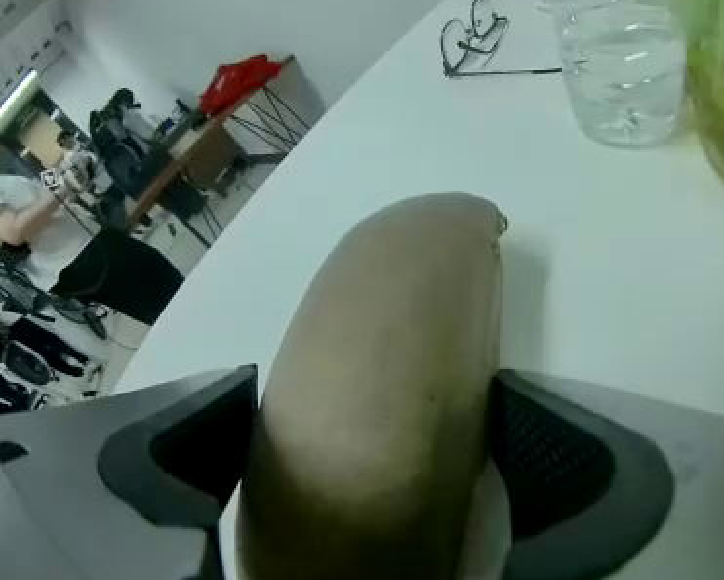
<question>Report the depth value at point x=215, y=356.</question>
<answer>205 mm</answer>
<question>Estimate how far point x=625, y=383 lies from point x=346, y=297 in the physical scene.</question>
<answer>107 mm</answer>
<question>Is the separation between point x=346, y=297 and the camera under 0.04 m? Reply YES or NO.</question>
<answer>NO</answer>
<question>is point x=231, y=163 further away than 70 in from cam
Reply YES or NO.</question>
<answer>YES</answer>
